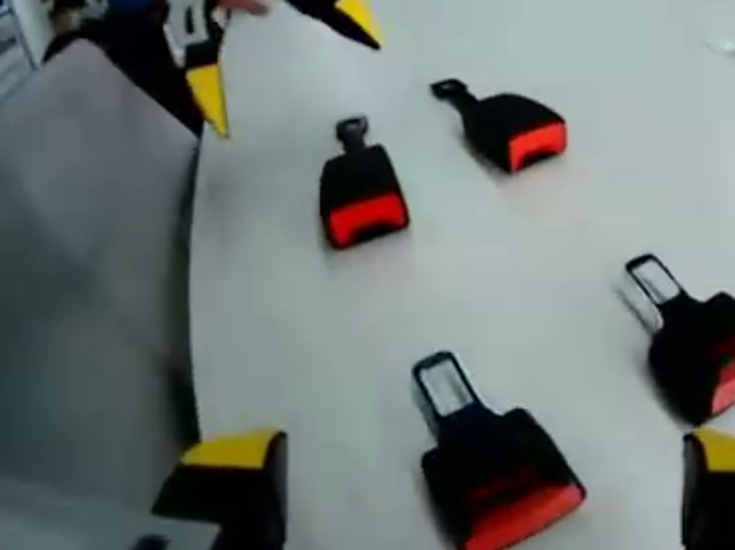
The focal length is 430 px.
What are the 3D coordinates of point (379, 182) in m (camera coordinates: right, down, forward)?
(0.006, -0.054, 0.246)

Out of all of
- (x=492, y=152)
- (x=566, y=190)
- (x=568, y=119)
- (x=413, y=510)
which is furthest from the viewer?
(x=568, y=119)

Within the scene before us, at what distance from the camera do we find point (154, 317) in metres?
0.28

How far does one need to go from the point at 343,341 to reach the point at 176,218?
0.774 ft

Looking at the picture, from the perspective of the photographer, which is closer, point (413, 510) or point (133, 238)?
point (413, 510)

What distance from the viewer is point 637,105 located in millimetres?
281

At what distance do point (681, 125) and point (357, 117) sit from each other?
0.27m

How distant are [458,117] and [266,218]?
17.1 cm

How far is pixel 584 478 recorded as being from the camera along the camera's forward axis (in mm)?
141

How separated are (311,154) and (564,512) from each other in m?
0.32

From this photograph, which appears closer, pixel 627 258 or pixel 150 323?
pixel 627 258

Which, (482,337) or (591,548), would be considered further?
(482,337)

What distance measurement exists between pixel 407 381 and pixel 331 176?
140 millimetres

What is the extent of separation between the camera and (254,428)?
0.20 meters

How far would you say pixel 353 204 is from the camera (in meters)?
0.24

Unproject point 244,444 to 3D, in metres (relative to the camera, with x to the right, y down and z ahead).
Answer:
(-0.030, 0.039, 0.092)

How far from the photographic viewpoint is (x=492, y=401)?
0.580 feet

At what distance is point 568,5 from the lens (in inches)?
18.70

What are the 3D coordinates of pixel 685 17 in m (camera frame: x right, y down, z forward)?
(0.432, -0.375, 0.397)

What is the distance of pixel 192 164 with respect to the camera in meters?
0.43

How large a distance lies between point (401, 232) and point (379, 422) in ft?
0.39

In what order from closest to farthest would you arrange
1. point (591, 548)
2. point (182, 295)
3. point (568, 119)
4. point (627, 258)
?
1. point (591, 548)
2. point (627, 258)
3. point (568, 119)
4. point (182, 295)

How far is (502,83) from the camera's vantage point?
1.138 ft
